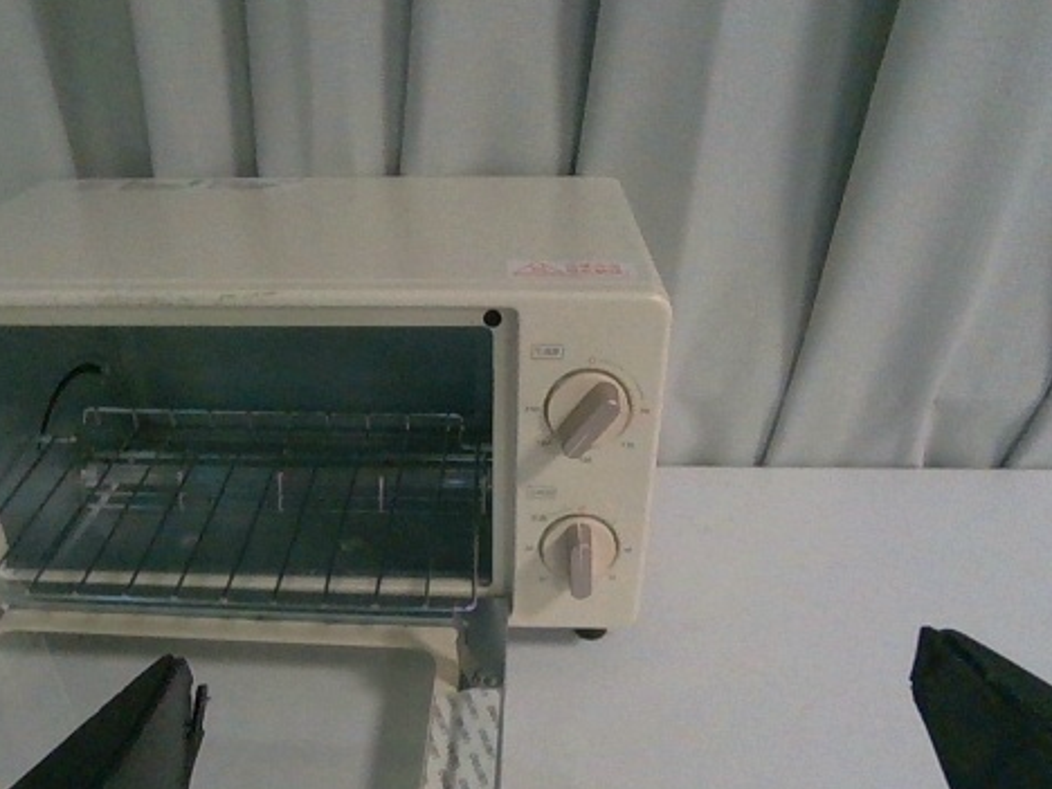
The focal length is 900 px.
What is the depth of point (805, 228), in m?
0.540
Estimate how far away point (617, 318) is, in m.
0.361
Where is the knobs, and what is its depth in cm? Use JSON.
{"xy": [587, 414], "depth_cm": 37.2}
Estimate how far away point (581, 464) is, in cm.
39.5
